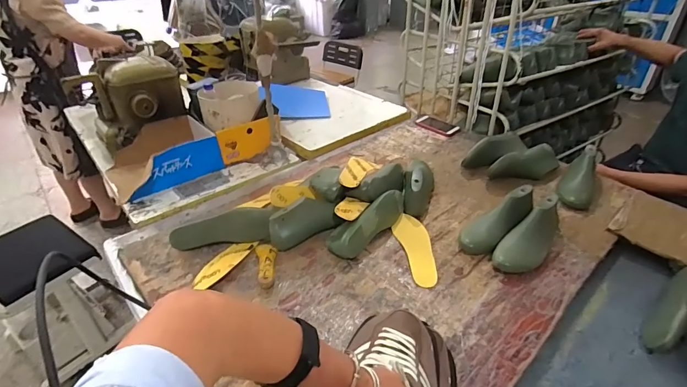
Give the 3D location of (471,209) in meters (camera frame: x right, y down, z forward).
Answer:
(0.339, 0.043, 1.003)

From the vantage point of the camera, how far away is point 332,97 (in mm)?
1660

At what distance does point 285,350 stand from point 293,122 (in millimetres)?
1176

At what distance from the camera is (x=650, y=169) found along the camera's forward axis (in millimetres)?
1301

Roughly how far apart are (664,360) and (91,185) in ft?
7.860

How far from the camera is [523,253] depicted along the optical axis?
83.4 cm

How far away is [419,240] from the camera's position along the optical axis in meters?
0.905

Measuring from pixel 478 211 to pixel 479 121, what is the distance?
0.559 meters

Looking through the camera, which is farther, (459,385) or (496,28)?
(496,28)

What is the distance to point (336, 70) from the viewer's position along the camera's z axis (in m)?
2.733

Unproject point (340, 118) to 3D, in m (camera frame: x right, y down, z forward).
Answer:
(-0.012, -0.288, 1.463)

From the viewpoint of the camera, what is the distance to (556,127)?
1.780m

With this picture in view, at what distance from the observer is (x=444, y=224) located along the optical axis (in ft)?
3.151

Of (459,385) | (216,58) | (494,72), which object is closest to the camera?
(459,385)

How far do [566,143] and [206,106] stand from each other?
1.621m

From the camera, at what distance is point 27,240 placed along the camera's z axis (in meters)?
1.275

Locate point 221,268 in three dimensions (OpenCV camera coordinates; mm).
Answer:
(-264, 163, 821)

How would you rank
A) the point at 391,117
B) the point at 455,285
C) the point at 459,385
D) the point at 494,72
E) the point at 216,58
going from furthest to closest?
the point at 216,58
the point at 391,117
the point at 494,72
the point at 455,285
the point at 459,385

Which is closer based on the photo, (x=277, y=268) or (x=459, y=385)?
(x=459, y=385)

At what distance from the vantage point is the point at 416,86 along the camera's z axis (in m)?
1.670

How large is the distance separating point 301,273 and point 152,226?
1.494ft

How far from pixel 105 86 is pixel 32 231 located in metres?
0.575

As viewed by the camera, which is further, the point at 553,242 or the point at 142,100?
the point at 142,100
